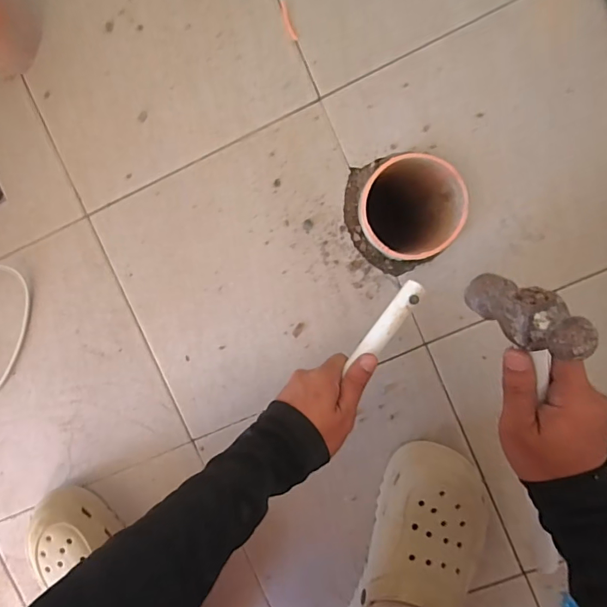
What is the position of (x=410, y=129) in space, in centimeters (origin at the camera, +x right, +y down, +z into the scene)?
(11.2, -18.8, 49.2)

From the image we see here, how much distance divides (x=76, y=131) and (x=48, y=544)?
478mm

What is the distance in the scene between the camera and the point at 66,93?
47.5 cm

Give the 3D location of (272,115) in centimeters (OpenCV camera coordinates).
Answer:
(-3.8, -20.8, 48.4)

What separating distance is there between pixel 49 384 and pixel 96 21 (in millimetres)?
421

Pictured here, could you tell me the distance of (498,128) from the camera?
0.488 metres

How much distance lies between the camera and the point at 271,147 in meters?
0.487

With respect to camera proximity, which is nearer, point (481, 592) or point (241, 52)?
point (241, 52)

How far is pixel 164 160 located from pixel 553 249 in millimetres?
443

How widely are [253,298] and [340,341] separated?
0.373 feet

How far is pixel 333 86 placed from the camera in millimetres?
485

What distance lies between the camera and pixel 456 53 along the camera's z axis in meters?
0.478

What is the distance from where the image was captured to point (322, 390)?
39.2cm

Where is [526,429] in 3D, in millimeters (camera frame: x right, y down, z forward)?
(169, 98, 352)

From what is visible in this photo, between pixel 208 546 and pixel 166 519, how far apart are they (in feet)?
0.122

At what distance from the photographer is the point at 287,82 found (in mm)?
484

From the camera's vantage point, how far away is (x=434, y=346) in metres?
0.512

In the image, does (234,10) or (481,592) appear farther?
(481,592)

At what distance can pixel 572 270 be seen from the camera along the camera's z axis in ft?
1.668

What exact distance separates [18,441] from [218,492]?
341 millimetres
